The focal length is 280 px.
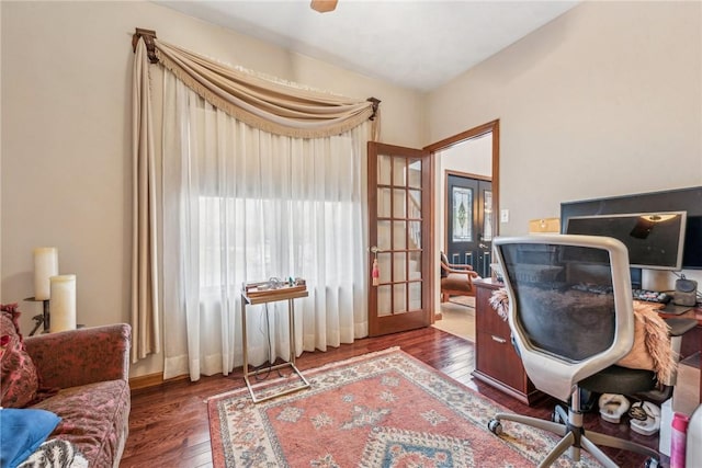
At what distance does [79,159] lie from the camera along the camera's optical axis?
1.87 m

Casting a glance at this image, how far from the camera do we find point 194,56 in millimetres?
2131

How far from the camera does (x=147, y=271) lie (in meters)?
1.99

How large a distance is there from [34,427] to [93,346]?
539 mm

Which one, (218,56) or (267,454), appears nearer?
(267,454)

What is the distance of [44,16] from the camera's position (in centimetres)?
179

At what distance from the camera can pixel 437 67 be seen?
287 centimetres

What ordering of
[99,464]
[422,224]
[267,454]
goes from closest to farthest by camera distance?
[99,464] → [267,454] → [422,224]

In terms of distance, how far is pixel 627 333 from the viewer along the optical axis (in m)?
1.03

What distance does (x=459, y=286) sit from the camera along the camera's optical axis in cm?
399

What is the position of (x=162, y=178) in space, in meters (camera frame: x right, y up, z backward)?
(-1.38, 0.41, -2.05)

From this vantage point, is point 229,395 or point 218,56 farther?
point 218,56

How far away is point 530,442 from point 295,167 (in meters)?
2.47

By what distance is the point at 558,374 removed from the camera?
1161mm

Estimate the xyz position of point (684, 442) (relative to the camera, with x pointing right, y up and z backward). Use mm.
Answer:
(1385, -864, -1159)

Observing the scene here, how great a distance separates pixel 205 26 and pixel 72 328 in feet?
7.72

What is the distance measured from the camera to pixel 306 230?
2.62 metres

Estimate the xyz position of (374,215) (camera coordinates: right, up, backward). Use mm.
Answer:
(249, 197, -2945)

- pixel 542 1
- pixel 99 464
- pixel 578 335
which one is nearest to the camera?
pixel 99 464

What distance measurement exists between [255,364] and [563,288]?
2.27m

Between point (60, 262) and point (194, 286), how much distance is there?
80cm

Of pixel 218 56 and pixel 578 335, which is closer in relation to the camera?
pixel 578 335

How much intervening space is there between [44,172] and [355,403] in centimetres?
248
